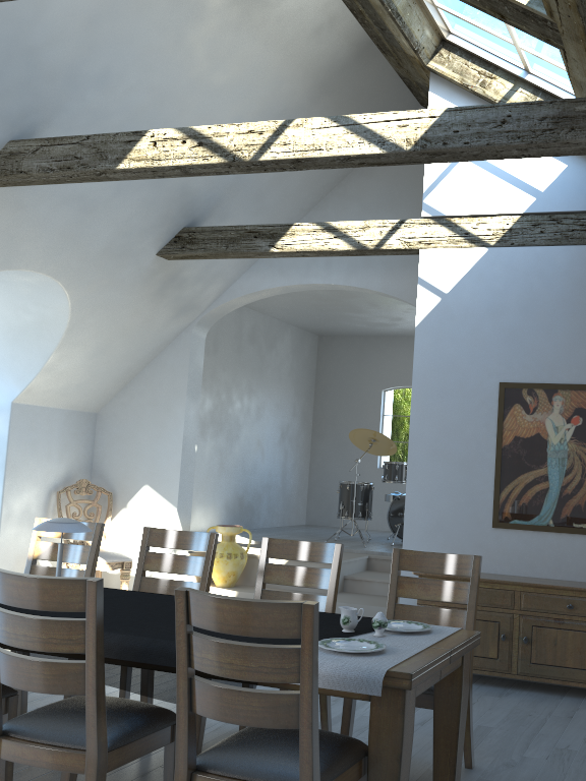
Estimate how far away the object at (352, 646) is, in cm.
328.2
